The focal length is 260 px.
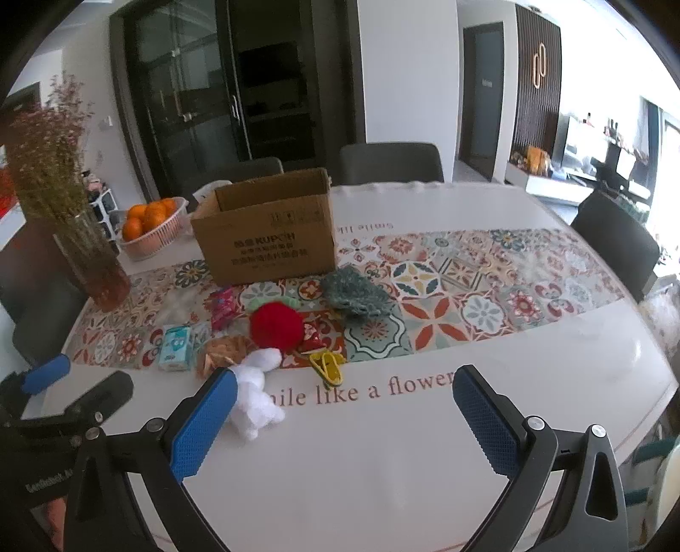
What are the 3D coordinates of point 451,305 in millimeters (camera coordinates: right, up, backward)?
(176, -22, -405)

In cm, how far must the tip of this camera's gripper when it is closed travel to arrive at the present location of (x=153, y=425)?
9.4

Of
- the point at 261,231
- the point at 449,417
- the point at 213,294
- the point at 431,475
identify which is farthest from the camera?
the point at 213,294

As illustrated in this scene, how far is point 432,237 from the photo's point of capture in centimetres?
54.3

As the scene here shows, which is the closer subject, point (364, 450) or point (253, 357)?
point (364, 450)

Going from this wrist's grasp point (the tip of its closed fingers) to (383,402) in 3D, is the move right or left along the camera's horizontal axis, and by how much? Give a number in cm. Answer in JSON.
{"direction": "right", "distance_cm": 4.8}

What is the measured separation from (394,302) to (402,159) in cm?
61.3

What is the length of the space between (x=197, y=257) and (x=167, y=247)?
16.5cm

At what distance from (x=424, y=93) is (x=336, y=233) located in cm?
130.4

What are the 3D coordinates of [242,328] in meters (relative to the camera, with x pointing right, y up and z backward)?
(-0.166, -0.059, -0.401)

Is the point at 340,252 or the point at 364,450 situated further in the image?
the point at 340,252

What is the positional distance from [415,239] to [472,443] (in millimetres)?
416

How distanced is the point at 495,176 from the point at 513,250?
278.7 centimetres

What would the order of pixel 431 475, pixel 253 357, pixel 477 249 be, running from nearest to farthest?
pixel 431 475
pixel 253 357
pixel 477 249

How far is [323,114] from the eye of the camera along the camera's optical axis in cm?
143.4

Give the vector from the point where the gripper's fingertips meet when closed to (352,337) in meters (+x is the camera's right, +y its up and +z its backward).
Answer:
(0.012, -0.029, -0.247)

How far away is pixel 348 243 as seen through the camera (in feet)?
1.78

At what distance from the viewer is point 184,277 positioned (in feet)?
1.68

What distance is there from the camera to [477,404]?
0.09m

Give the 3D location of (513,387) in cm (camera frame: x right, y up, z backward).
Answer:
(23.4, -13.2, -29.0)

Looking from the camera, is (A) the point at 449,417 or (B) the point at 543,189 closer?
(A) the point at 449,417

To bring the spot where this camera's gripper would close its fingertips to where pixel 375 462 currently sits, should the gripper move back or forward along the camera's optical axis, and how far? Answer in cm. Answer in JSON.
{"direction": "forward", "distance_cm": 12.2}

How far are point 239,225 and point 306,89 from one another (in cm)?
152.4

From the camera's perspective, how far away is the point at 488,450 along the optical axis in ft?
0.23

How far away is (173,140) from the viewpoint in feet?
4.20

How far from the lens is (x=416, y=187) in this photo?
741 millimetres

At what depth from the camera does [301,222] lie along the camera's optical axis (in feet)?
1.29
